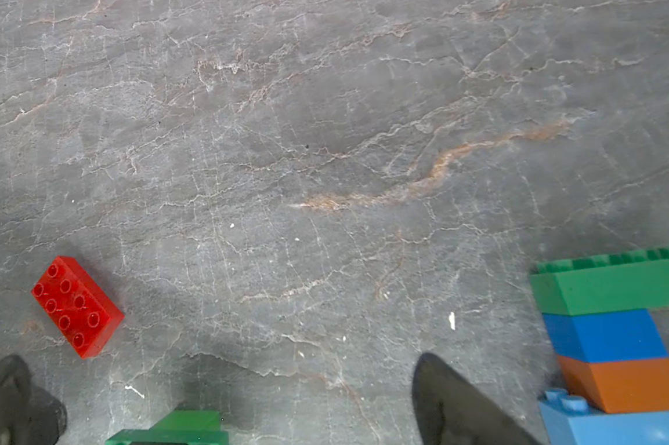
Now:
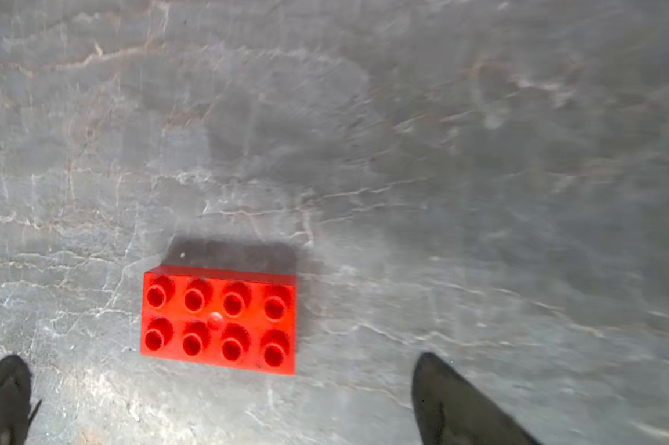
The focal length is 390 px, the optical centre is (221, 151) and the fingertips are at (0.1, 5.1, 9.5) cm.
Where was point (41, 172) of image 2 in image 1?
out of view
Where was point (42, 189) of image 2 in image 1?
out of view
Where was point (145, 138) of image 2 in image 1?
[49, 147]
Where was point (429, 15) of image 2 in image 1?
[176, 50]
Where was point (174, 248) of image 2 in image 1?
[68, 198]
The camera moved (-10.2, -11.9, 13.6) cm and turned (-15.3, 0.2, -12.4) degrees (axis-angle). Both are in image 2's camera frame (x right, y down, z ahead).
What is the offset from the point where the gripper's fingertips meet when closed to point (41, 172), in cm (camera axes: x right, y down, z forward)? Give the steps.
In image 1: out of view, so can't triangulate
Depth ≈ 20.4 cm
Right of the camera = (x - centre x) · depth / focal length = (41 - 221) · 20.4 / 390 = -9.4 cm
Down from the camera = (y - centre y) · depth / focal length = (172 - 151) · 20.4 / 390 = 1.1 cm
From the fingertips = (right, down, depth) - fingertips = (-9.4, 1.1, 20.4) - (0.1, 5.1, 9.5) = (-9.5, -4.0, 10.9) cm
Between the fingers? no
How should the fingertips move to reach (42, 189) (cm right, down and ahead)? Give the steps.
In image 1: out of view, so can't triangulate
Depth ≈ 20.2 cm
Right of the camera = (x - centre x) · depth / focal length = (42 - 221) · 20.2 / 390 = -9.3 cm
Down from the camera = (y - centre y) · depth / focal length = (189 - 151) · 20.2 / 390 = 2.0 cm
From the fingertips = (right, down, depth) - fingertips = (-9.3, 2.0, 20.2) - (0.1, 5.1, 9.5) = (-9.4, -3.1, 10.7) cm
Between the fingers? no
